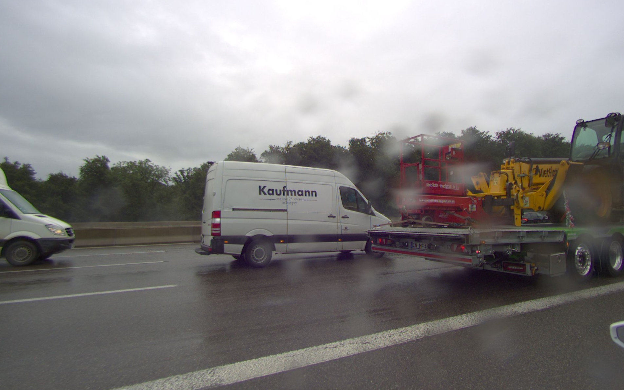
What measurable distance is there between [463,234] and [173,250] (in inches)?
615

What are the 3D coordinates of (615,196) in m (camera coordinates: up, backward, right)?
(-0.03, -7.33, 6.95)

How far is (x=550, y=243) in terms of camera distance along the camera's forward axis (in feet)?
19.4

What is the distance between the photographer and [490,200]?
6525mm

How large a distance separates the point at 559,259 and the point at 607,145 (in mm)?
4307

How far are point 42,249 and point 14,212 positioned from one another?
4.01 feet

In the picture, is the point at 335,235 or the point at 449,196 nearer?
the point at 449,196

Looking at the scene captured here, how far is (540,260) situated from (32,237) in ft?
40.4

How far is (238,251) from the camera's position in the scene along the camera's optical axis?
308 inches

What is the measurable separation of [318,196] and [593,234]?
19.2 ft

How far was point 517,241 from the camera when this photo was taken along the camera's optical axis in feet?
17.4

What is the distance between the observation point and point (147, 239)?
16.2 m

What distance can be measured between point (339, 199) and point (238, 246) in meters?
3.06

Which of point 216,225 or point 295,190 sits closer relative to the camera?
point 216,225

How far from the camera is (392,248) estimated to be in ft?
20.1

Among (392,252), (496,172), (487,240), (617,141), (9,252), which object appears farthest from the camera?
(9,252)

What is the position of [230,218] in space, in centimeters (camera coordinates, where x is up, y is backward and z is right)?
(-53, -777, -197)

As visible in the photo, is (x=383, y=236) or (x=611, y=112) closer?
(x=383, y=236)

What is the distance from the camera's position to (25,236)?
356 inches

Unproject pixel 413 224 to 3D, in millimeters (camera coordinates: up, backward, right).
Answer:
(-523, -5945, 1871)

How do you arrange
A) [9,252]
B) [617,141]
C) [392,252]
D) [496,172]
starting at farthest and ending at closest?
[9,252]
[617,141]
[496,172]
[392,252]

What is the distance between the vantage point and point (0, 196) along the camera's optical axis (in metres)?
8.97

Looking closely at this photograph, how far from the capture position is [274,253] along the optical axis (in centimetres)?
822
